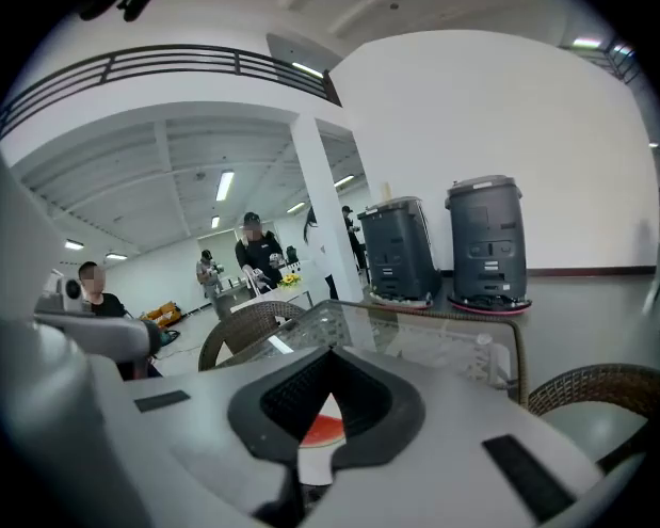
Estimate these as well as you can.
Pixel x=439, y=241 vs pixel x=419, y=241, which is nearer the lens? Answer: Pixel x=419, y=241
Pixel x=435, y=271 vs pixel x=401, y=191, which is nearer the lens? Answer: Pixel x=435, y=271
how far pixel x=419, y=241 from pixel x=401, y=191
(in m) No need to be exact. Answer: 0.9 metres
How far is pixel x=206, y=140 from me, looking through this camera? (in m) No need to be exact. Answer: 1.4 metres
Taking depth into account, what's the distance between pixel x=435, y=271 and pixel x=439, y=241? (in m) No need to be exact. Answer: 0.5 metres
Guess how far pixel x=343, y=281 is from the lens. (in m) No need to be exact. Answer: 1.8 metres
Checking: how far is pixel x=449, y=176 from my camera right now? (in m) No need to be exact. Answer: 1.4 metres
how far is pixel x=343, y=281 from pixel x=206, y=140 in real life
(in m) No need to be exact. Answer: 2.4 metres
